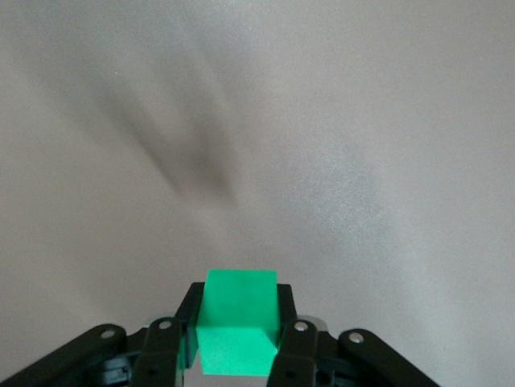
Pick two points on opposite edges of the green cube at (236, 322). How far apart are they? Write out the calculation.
True size ≈ 3.3 cm
Edges: (196, 322), (279, 322)
Apparent size = 279 − 196 = 83 px
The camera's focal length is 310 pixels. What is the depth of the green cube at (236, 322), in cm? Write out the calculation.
Distance = focal length × true size ÷ apparent size = 310 × 3.3 ÷ 83 = 12.3 cm
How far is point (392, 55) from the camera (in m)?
0.183
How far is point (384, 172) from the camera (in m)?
0.215
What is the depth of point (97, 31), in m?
0.177
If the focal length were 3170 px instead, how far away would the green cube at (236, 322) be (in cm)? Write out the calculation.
Distance = focal length × true size ÷ apparent size = 3170 × 3.3 ÷ 83 = 126.0 cm
